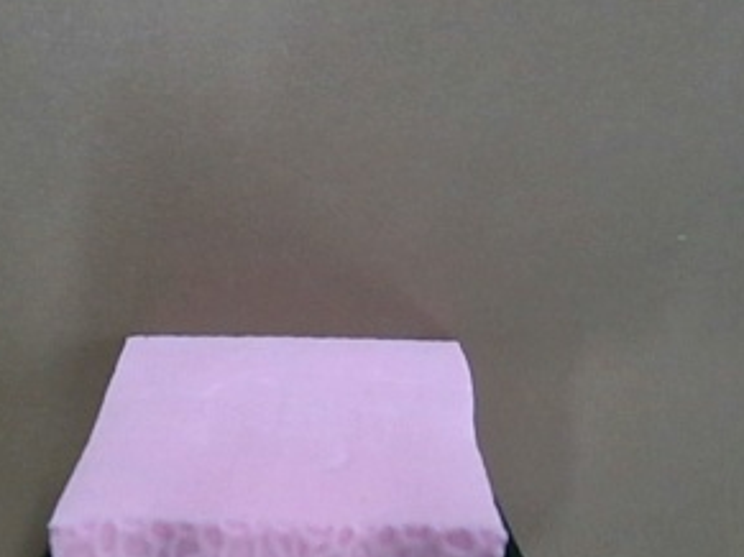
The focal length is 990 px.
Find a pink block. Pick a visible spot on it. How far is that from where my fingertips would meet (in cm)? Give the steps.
Where the fingertips would meet: pixel (291, 519), depth: about 16.4 cm
Pink block: pixel (279, 532), depth: about 11.8 cm
Forward = object depth - fingertip depth = 11.8 - 16.4 = -4.6 cm
Right of the fingertips: about 0.2 cm
Down from the fingertips: about -1.5 cm
Straight-line distance = sqrt(forward^2 + right^2 + down^2) = sqrt((-4.6)^2 + 0.2^2 + (-1.5)^2) = 4.8 cm
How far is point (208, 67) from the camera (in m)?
0.169
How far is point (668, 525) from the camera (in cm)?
18.8
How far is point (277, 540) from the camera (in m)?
0.118
